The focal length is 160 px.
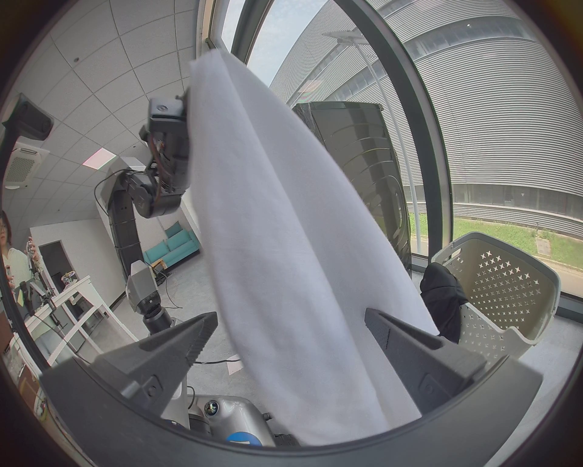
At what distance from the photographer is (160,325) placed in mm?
334

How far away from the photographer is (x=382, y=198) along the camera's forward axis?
478 millimetres

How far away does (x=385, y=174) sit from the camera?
471 mm

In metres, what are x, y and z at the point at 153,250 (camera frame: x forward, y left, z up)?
(3.408, 3.720, -0.440)

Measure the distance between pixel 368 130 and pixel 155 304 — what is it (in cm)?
83.6

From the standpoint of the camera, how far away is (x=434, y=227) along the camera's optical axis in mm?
498

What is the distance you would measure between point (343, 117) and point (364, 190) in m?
0.216

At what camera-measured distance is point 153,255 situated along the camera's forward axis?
11.127 feet

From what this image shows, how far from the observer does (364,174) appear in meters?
0.423

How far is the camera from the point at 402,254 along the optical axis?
0.608 metres

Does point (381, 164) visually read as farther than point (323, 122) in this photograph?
Yes

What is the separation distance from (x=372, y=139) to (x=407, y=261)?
57.2 centimetres

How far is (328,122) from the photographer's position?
339 millimetres

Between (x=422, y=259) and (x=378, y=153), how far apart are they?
0.579 metres

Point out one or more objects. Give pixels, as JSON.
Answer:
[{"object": "white desk", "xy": [89, 291]}, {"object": "dark garment", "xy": [441, 294]}, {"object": "hanging white garment", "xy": [284, 274]}]

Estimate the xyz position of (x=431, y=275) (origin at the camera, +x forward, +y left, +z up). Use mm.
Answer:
(338, -384, -112)
